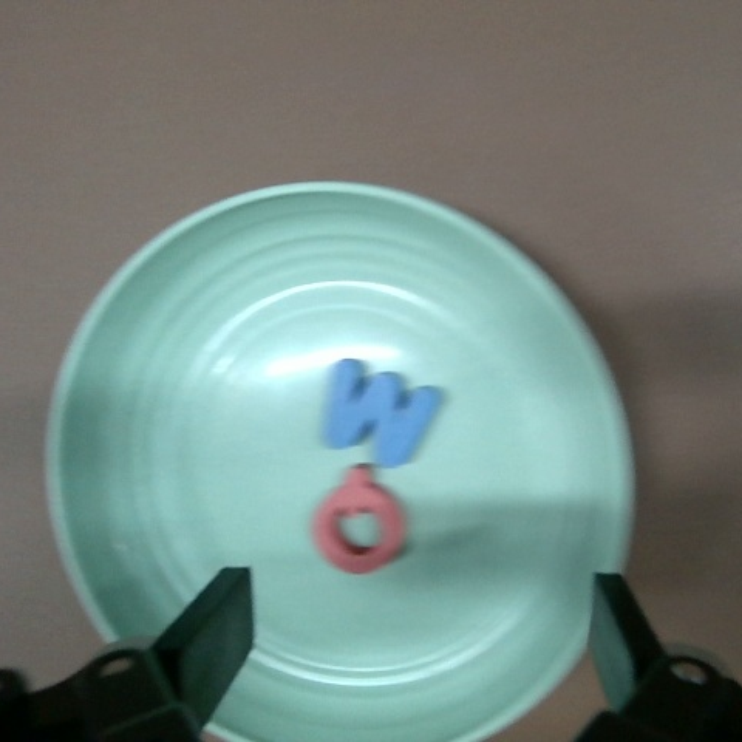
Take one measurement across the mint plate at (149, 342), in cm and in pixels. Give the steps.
Real size: about 20.0 cm
Opposite edges: (47, 462), (631, 462)
Size in pixels = 631 - 47 = 584 px
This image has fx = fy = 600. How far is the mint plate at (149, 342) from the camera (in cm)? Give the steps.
Depth = focal length * real size / size in pixels = 600 * 20.0 / 584 = 20.5 cm
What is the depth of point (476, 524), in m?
0.215
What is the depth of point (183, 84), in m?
0.221
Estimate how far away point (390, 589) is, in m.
0.220
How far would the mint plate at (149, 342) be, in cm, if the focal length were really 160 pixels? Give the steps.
Depth = focal length * real size / size in pixels = 160 * 20.0 / 584 = 5.5 cm
